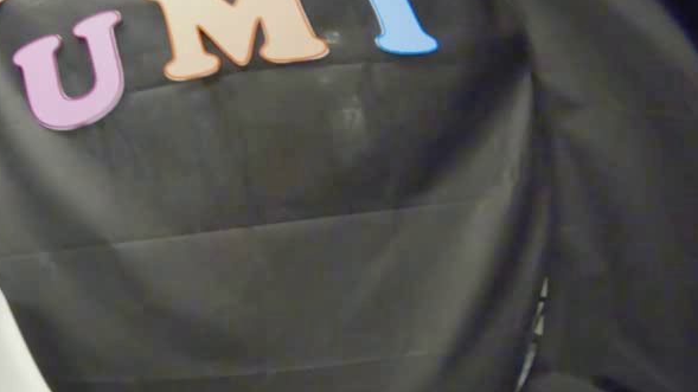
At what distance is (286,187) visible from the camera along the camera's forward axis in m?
0.77

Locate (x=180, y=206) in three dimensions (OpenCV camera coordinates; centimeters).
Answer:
(-33.3, 1.9, 72.4)

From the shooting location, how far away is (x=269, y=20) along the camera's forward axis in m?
0.73

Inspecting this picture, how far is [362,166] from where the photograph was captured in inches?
31.60

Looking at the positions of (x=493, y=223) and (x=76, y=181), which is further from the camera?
(x=493, y=223)

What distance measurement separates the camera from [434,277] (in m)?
0.85

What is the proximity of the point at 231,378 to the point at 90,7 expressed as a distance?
3.410 ft

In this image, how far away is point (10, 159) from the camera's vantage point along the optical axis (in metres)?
0.65

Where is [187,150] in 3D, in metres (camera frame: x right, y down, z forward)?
(-0.311, -0.111, 0.724)

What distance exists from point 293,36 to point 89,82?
447mm

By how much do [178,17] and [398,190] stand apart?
61.2cm

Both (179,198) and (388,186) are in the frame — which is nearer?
(179,198)

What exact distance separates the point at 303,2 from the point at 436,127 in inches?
16.05

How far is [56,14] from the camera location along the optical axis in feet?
2.09

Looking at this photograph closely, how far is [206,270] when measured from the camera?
733 millimetres

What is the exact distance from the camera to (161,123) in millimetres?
708

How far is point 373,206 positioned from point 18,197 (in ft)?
2.62

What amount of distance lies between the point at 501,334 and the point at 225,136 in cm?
83.2

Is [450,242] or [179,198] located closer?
[179,198]

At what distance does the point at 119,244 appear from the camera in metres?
0.69

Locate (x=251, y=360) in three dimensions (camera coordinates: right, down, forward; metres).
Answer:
(-0.194, 0.409, 0.754)
